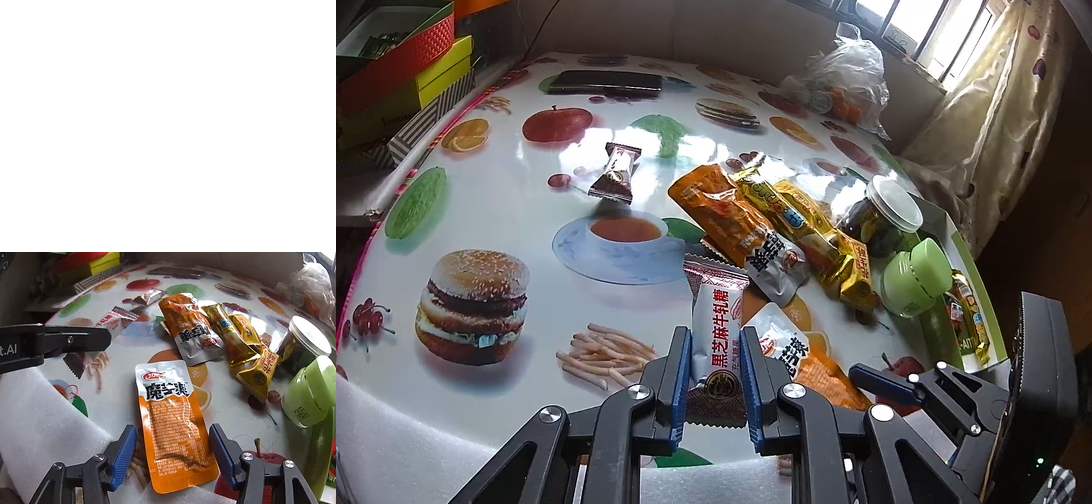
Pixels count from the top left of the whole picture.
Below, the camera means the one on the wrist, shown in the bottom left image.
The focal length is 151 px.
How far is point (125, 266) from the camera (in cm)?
45.7
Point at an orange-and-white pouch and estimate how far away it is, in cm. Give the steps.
Position in the image: (172, 417)
Edge pixels: (143, 431), (202, 416)
Apparent size = sqrt((202 - 143)**2 + (431 - 416)**2) = 61 px
Real size ~ 5.1 cm
Distance from the camera = focal length * real size / apparent size = 151 * 5.1 / 61 = 12.6 cm
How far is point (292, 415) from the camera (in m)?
0.12
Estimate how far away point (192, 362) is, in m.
0.16
